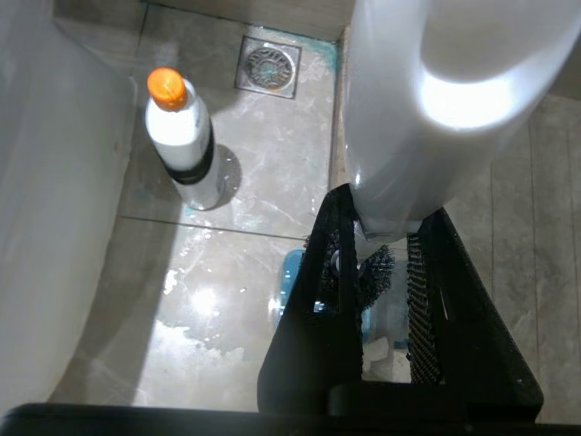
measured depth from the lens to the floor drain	67 cm.
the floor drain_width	10 cm.
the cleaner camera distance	38 cm.
